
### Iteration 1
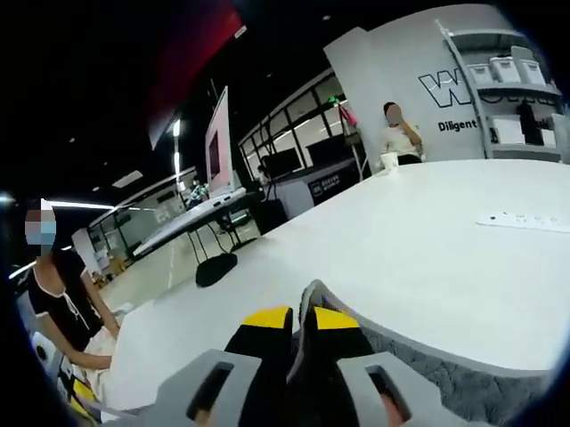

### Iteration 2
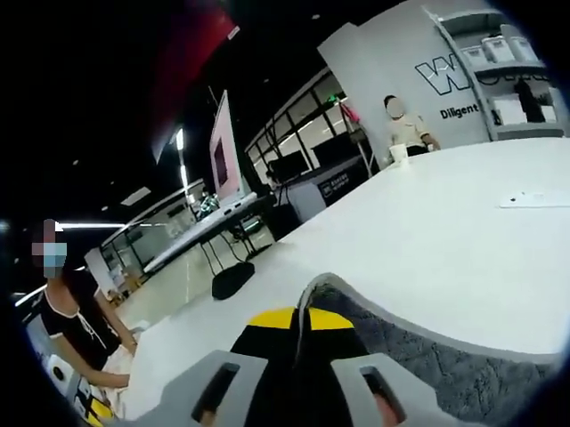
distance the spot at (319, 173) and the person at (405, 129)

approx. 3.8 ft

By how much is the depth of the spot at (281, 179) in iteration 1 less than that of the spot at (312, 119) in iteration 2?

3.5 ft

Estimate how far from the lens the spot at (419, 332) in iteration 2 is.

approx. 0.3 ft

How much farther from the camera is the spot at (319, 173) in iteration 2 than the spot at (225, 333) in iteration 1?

6.7 ft

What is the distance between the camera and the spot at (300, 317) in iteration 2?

approx. 0.3 ft

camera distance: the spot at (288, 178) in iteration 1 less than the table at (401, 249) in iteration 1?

no

